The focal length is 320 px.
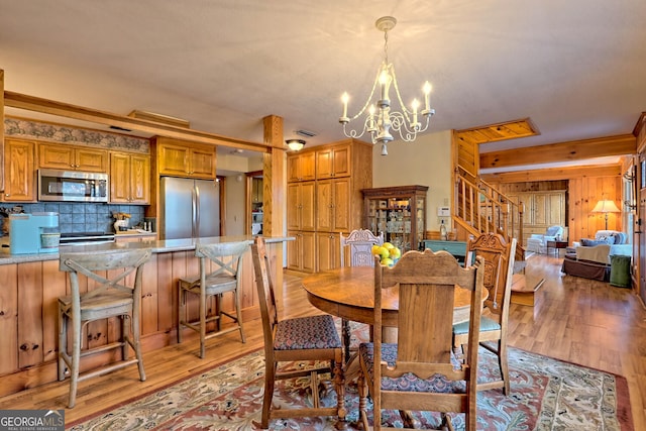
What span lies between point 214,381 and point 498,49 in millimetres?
3229

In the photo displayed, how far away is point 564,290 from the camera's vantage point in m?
4.89

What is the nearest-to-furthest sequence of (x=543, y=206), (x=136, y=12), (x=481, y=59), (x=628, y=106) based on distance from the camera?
1. (x=136, y=12)
2. (x=481, y=59)
3. (x=628, y=106)
4. (x=543, y=206)

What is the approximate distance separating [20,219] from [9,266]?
1.05ft

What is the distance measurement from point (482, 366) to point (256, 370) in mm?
1713

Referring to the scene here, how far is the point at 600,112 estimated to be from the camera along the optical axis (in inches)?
153

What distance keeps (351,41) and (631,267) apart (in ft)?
19.6

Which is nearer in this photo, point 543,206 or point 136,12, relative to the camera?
point 136,12

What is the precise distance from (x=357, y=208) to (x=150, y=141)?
3.60 m

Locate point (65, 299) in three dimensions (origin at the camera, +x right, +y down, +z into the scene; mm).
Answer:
(-1748, 568, 2145)

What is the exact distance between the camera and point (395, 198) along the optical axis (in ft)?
17.2

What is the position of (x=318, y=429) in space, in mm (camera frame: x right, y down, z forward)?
(-25, 1169, 1728)

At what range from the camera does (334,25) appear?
2.14 metres

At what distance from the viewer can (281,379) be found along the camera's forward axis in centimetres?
190

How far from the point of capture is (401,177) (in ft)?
17.9

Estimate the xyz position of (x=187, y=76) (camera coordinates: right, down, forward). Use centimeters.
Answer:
(-125, -128, 290)

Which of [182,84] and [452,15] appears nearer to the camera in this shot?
[452,15]

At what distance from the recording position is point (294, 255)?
626cm

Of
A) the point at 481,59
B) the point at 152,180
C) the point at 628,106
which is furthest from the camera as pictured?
the point at 152,180

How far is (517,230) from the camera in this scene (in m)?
10.3

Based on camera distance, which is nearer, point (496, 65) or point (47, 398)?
point (47, 398)

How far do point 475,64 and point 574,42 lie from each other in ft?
2.16

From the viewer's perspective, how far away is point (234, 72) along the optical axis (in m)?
2.84
